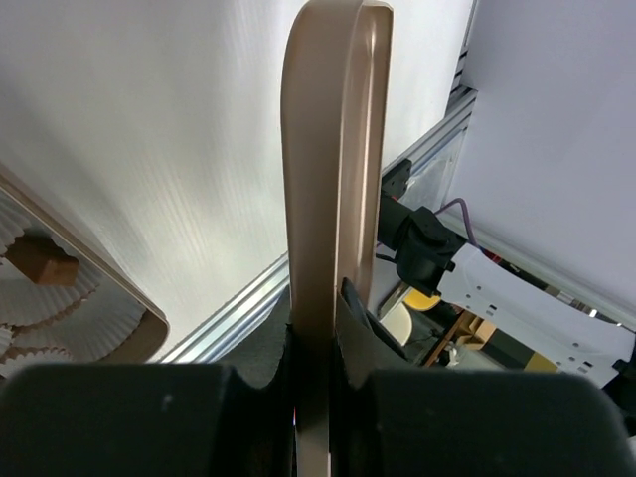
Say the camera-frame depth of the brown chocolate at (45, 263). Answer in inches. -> approximately 8.0 inches
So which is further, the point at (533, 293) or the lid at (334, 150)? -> the point at (533, 293)
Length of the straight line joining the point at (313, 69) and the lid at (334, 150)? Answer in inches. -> approximately 0.6 inches
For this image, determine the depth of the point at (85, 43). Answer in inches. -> approximately 7.6 inches
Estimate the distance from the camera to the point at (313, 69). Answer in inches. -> approximately 2.9 inches
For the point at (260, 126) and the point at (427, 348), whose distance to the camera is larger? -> the point at (427, 348)
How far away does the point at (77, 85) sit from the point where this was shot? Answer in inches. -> approximately 7.9 inches
